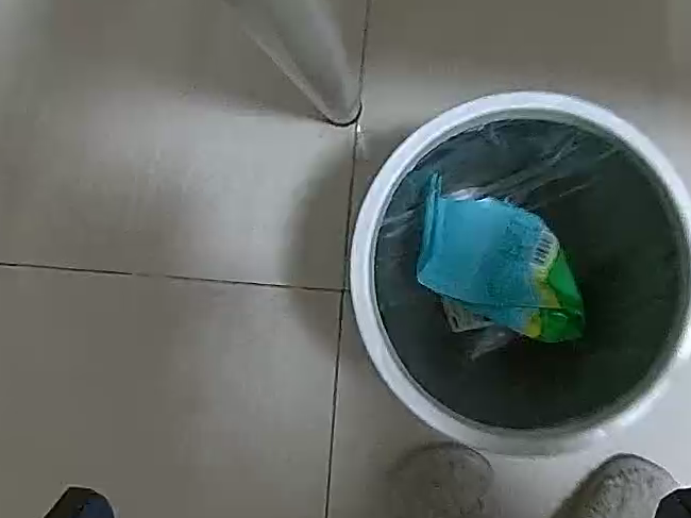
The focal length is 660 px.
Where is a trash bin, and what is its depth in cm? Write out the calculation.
Position in the image: (549, 153)
Endpoints: (527, 93), (527, 454)
Apparent span = 454 - 93 = 361 px
True span ~ 22.0 cm
Depth = focal length * true span / apparent span = 660 * 22.0 / 361 = 40.2 cm
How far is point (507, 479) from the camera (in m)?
0.62
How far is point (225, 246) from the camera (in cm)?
62.7
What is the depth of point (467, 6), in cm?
60.0
